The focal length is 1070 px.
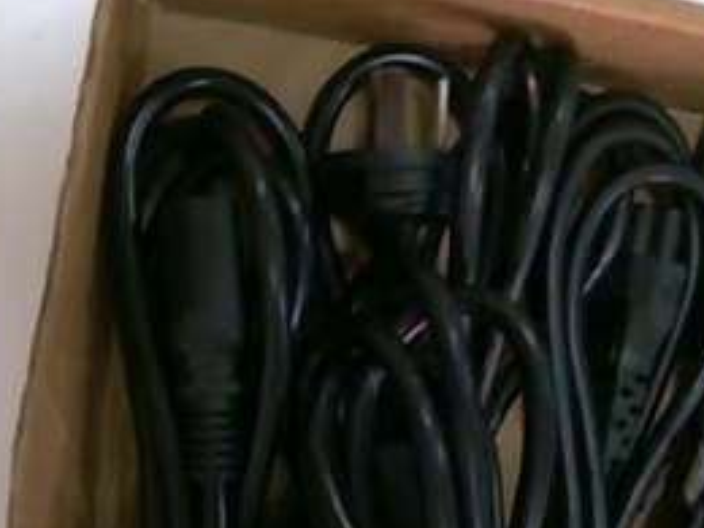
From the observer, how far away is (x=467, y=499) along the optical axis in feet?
0.680

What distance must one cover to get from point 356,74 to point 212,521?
0.343 feet

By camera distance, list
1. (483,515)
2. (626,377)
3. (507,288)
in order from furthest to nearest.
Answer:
(626,377) > (507,288) > (483,515)

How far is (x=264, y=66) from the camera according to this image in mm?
249

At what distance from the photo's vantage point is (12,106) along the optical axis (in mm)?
237

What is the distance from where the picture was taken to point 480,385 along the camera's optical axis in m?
0.222

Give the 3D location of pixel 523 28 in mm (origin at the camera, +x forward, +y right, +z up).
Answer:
(238, 38, 51)

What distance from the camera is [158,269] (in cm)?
22.5

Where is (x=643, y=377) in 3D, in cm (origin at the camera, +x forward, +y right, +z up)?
(25.7, 7.2, -2.8)

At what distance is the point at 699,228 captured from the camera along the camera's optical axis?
26.3 cm

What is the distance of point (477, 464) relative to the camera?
0.208 metres

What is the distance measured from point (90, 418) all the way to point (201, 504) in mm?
31

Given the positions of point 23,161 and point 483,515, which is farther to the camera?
point 23,161

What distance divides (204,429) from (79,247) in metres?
0.044

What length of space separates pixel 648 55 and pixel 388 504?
11.8 cm

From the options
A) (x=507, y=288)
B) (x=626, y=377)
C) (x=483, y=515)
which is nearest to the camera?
(x=483, y=515)

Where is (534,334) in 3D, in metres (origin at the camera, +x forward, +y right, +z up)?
(0.221, 0.038, -0.015)

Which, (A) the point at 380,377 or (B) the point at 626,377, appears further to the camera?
(B) the point at 626,377

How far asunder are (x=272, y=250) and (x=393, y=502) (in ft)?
0.190

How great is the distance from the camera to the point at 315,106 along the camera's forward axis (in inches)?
9.67

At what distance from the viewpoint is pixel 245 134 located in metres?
0.227

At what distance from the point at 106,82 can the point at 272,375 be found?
0.065 meters

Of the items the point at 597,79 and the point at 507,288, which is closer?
the point at 507,288
